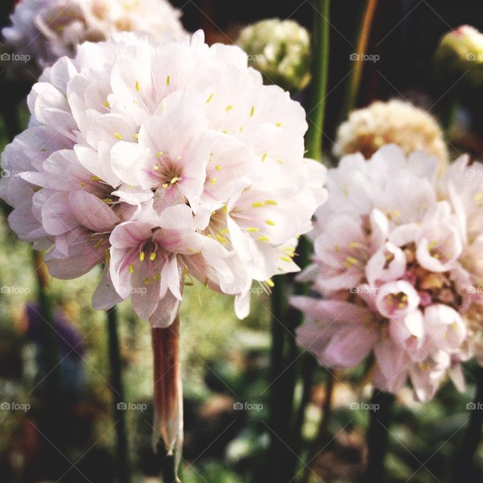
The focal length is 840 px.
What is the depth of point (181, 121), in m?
0.090
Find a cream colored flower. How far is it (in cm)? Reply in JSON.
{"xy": [391, 130], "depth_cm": 13.7}
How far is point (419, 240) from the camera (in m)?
0.108
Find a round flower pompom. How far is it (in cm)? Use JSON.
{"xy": [161, 173], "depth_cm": 9.3}
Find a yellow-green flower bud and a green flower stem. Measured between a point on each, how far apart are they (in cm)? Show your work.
Yellow-green flower bud: at (279, 52), depth ≈ 11.9 cm
Green flower stem: at (291, 318), depth ≈ 13.0 cm
Difference in the image plane ≈ 3.8 cm
Depth difference = 13.0 - 11.9 = 1.1 cm
Straight-line distance = √(difference in the image plane² + depth difference²) = √(3.8² + 1.1²) = 4.0 cm
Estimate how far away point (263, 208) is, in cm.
9.6
